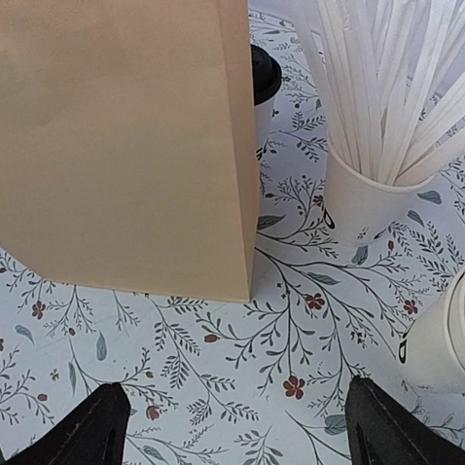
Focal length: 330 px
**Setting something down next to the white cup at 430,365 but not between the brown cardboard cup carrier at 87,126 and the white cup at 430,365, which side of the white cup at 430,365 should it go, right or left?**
right

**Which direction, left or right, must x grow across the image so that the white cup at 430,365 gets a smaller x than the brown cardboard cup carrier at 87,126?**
left

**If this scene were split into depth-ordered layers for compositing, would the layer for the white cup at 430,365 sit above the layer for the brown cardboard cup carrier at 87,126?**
no

